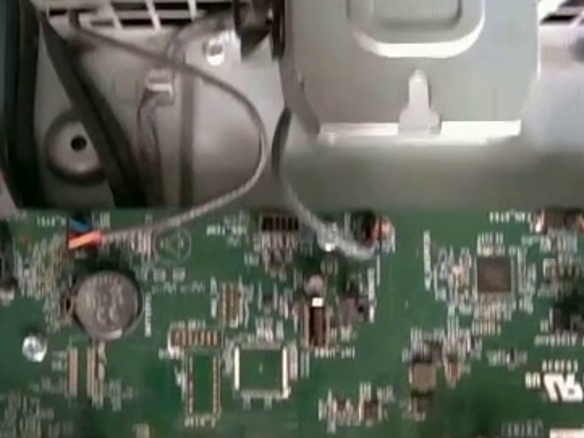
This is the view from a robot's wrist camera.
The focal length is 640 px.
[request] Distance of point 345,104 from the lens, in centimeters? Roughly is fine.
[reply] Depth: 13 centimeters.
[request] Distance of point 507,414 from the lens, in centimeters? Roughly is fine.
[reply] Depth: 21 centimeters.
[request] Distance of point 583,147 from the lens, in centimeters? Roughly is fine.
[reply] Depth: 23 centimeters.
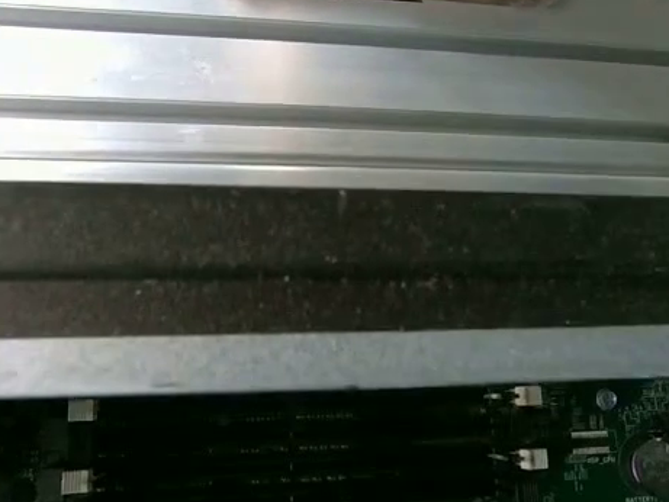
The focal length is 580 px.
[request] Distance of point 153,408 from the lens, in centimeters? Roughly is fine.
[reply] Depth: 19 centimeters.
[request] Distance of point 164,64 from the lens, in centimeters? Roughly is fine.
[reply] Depth: 24 centimeters.
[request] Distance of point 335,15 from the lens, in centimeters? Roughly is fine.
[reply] Depth: 26 centimeters.
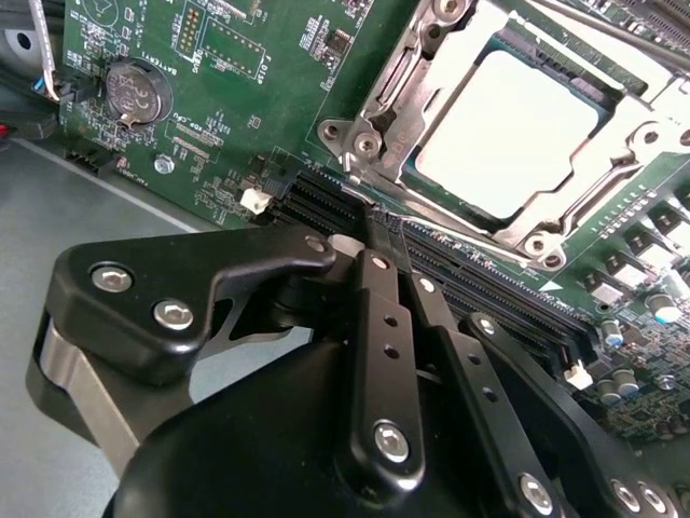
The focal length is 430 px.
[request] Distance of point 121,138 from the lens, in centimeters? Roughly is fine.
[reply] Depth: 17 centimeters.
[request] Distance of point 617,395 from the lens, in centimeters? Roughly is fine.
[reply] Depth: 18 centimeters.
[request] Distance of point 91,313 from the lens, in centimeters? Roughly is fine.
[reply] Depth: 7 centimeters.
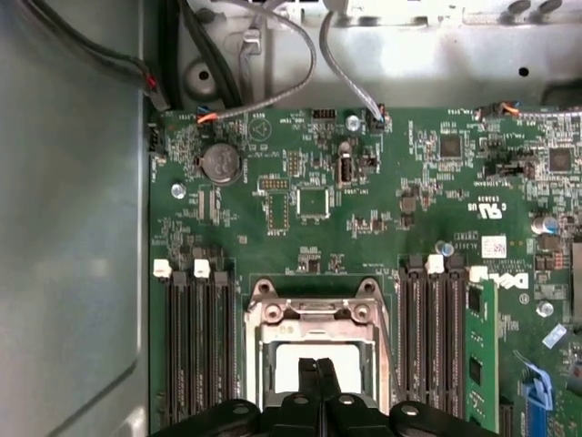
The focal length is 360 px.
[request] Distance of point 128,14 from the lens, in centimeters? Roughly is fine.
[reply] Depth: 17 centimeters.
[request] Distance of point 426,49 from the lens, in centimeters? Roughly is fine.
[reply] Depth: 21 centimeters.
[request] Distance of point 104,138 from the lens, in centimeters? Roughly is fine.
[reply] Depth: 16 centimeters.
